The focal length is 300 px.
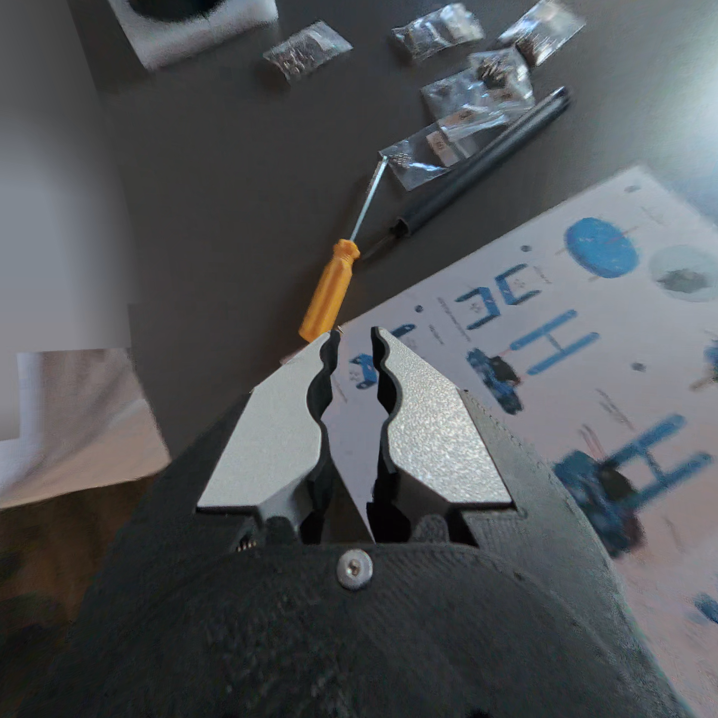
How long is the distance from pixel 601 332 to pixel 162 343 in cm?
27.6

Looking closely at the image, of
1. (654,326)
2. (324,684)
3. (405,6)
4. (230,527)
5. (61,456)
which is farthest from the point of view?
(405,6)

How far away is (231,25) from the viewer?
0.24 m

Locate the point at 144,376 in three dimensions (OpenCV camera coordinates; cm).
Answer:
(-13.7, 1.1, 19.3)

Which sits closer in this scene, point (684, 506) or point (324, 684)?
point (324, 684)

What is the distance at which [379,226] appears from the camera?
0.689 ft

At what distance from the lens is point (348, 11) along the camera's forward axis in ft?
0.81

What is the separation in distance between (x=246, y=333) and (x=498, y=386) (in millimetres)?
161

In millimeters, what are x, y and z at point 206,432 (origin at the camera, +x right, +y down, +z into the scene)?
(-41, 20, 81)

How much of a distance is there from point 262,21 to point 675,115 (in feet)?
1.07

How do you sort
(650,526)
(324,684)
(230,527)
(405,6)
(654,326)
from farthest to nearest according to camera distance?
(405,6) > (654,326) > (650,526) > (230,527) > (324,684)

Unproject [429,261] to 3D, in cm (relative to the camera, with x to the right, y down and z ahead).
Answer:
(4.7, -6.6, 20.4)

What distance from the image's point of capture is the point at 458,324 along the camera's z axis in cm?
19.2

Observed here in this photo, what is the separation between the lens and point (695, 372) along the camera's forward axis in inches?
6.67

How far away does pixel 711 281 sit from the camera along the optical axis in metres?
0.18

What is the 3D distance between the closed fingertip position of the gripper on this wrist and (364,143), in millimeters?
163

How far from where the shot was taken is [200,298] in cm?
20.3

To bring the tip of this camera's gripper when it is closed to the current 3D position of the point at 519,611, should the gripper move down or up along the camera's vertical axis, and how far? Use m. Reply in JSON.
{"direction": "down", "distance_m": 0.051}

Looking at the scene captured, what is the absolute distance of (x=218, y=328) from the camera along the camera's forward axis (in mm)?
198

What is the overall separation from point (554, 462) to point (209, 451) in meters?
0.17

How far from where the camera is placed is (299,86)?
0.23m

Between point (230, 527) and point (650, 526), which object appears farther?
point (650, 526)

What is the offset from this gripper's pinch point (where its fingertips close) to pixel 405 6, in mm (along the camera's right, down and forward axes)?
(40, -276, 95)

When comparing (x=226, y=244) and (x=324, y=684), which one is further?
(x=226, y=244)

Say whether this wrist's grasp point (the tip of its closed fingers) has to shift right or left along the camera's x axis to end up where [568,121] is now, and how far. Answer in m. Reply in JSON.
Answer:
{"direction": "right", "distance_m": 0.157}

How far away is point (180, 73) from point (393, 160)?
18.6cm

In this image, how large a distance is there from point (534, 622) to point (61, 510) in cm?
170.5
